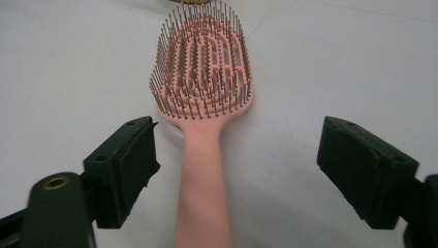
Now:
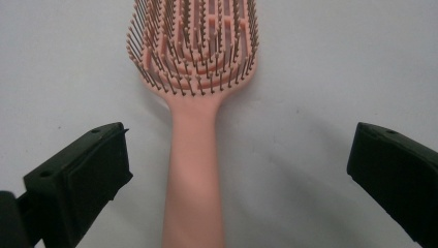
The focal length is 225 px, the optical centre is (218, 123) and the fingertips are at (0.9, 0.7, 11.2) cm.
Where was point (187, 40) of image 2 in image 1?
[196, 83]
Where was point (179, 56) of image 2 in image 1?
[189, 93]
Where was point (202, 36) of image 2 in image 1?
[207, 80]
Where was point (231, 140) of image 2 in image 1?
[236, 158]
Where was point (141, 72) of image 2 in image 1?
[159, 105]
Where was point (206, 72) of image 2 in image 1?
[211, 103]
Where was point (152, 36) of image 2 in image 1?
[169, 80]
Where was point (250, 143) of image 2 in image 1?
[252, 159]
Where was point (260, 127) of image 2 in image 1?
[260, 146]
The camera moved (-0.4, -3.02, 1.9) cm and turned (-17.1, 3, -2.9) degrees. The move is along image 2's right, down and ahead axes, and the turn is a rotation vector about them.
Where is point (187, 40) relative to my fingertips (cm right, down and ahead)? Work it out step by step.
Same point in image 1: (196, 83)
Lens distortion: small
With the camera's turn undone = (196, 83) rotated by (17.1, -3, 2.9) degrees = (185, 5)
Disparity in y = 5 − 40 = -35 px
Pixels from centre = 5 − 123 = -118 px
Depth = (focal length × move down − pixels from centre × move ahead) / disparity = (225 × (-3.02) − (-118) × 1.9) / (-35) = (-679.5 − (-224.2)) / (-35) = -455.3 / (-35) = 13.0 cm
Right of the camera = (x − centre x) × depth / focal length = (187 − 218) × 13.0 / 225 = -1.8 cm
Down from the camera = (y − centre y) × depth / focal length = (40 − 123) × 13.0 / 225 = -4.8 cm
Offset = (right, down, depth) − fingertips = (-1.8, -4.8, 13.0) − (0.9, 0.7, 11.2) = (-2.7, -5.5, 1.8) cm
Between the fingers? no
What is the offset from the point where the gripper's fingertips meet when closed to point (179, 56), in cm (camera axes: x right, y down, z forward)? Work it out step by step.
Same point in image 1: (189, 93)
Lens distortion: small
With the camera's turn undone = (189, 93) rotated by (17.1, -3, 2.9) degrees = (177, 17)
Disparity in y = 17 − 56 = -39 px
Pixels from centre = 17 − 123 = -106 px
Depth = (focal length × move down − pixels from centre × move ahead) / disparity = (225 × (-3.02) − (-106) × 1.9) / (-39) = (-679.5 − (-201.4)) / (-39) = -478.1 / (-39) = 12.3 cm
Right of the camera = (x − centre x) × depth / focal length = (179 − 218) × 12.3 / 225 = -2.1 cm
Down from the camera = (y − centre y) × depth / focal length = (56 − 123) × 12.3 / 225 = -3.7 cm
Offset = (right, down, depth) − fingertips = (-2.1, -3.7, 12.3) − (0.9, 0.7, 11.2) = (-3.0, -4.4, 1.1) cm
Between the fingers? no
